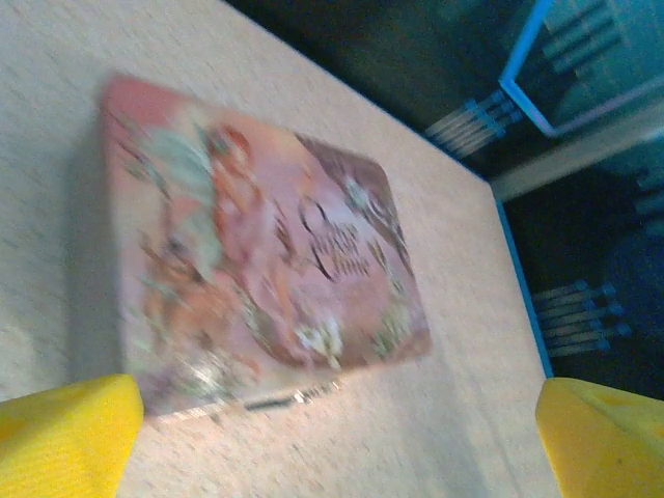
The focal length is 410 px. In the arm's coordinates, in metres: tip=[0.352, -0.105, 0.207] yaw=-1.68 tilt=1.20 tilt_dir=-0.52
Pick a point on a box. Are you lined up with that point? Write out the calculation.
Box: at (259, 249)
Spot straight below the gripper: (76, 448)
Gap right in the picture ≈ 0.043 m
Gap up in the picture ≈ 0.104 m
Picture right, in the arm's axes = (cos(yaw), sin(yaw)) = (cos(-1.68), sin(-1.68)) = (-0.109, -0.994)
Picture up, in the arm's axes = (-sin(yaw), cos(yaw)) = (0.994, -0.109)
Move = gap right · picture right + gap up · picture up = 0.043 · (-0.109, -0.994) + 0.104 · (0.994, -0.109) = (0.099, -0.054) m
Goal = tip + move = (0.352, -0.105) + (0.099, -0.054) = (0.451, -0.159) m
Length of the move = √(0.099² + (-0.054)²) = 0.113 m
Lined up (within 0.02 m)? 0.113 ≥ 0.02, so no
